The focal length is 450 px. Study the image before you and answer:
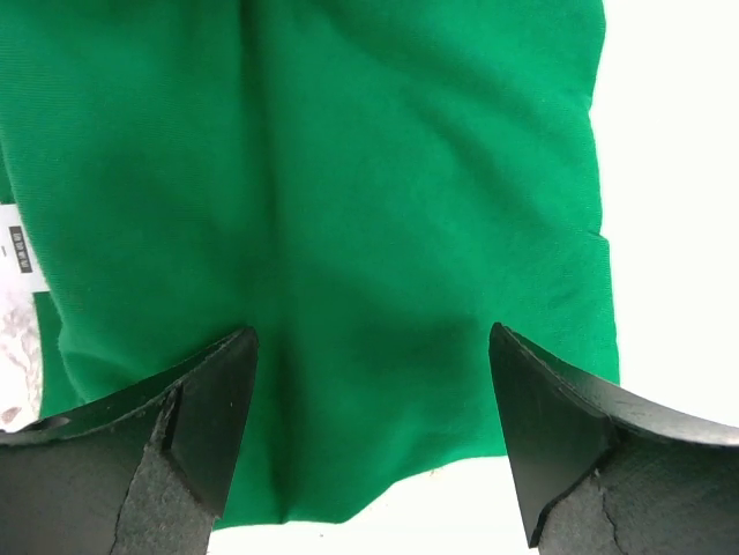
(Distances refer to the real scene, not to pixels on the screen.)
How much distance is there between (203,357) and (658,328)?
0.197 m

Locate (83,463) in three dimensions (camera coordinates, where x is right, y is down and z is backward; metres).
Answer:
(-0.040, 0.025, -0.061)

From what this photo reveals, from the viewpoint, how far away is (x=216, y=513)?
0.367 ft

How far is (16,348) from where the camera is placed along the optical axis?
0.547ft

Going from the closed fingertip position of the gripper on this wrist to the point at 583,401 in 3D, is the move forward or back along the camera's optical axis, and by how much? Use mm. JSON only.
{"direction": "back", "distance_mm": 66}

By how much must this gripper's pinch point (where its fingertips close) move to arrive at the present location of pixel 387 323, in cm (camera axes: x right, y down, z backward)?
(0.6, -0.4, -0.7)

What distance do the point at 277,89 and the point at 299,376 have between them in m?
0.094

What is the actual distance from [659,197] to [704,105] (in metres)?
0.041

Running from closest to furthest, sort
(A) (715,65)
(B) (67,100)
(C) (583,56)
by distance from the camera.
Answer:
(B) (67,100)
(C) (583,56)
(A) (715,65)

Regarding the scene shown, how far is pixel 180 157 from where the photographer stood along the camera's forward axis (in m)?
0.137

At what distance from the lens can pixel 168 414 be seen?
0.086m

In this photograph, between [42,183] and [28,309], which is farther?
[28,309]

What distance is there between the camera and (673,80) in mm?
183

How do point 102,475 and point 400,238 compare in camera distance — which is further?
point 400,238

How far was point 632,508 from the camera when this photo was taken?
67 mm

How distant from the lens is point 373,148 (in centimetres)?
14.4

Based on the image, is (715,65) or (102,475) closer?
(102,475)

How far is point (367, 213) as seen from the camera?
147 mm

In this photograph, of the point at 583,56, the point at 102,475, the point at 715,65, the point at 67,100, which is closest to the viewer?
the point at 102,475

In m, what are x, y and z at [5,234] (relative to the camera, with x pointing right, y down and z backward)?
(-0.131, -0.016, -0.158)

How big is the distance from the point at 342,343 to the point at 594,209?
101 millimetres

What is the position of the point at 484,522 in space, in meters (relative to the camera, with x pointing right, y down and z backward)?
(0.052, 0.116, -0.214)

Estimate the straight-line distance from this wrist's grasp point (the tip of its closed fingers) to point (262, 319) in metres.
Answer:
0.037

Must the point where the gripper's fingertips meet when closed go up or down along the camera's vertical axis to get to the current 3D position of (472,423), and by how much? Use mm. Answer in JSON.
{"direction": "down", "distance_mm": 34}

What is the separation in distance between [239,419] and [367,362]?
48 mm

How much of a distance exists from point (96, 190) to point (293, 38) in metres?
0.074

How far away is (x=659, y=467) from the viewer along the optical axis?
0.196 feet
